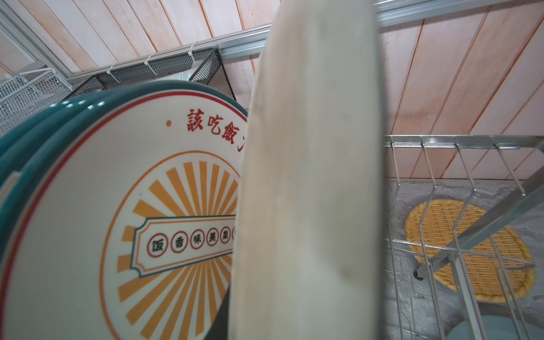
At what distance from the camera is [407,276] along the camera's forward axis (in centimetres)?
37.6

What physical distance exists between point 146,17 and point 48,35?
277 millimetres

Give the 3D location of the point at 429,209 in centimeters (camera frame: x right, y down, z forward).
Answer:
(37.6, 8.9, 41.7)

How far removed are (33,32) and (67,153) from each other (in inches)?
25.93

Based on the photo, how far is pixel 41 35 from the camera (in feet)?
1.457

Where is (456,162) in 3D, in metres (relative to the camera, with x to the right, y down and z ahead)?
(0.462, -0.010, 0.444)

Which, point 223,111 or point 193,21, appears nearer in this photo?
point 223,111

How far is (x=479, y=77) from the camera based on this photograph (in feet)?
1.066

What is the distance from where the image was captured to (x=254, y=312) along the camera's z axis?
56 millimetres

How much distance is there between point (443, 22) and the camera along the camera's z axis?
0.940 ft

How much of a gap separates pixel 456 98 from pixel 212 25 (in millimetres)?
476

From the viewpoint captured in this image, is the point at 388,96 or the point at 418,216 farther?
the point at 418,216

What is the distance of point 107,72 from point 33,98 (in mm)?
137

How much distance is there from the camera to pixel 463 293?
234 mm

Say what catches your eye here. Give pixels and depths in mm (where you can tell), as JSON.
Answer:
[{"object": "sunburst plate", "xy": [118, 206], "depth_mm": 75}, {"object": "plain cream plate", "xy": [309, 176]}]

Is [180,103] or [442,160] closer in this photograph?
[180,103]

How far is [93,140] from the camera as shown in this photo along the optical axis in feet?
0.227

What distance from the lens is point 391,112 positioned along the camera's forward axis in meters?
0.401
